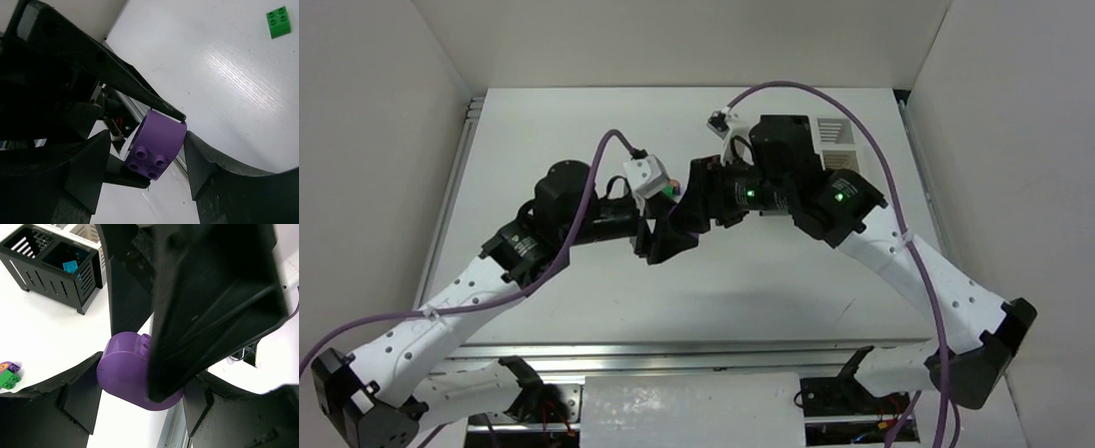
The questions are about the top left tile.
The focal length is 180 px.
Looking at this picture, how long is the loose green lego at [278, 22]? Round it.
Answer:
0.05 m
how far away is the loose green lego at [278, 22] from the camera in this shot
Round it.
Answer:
0.34 m
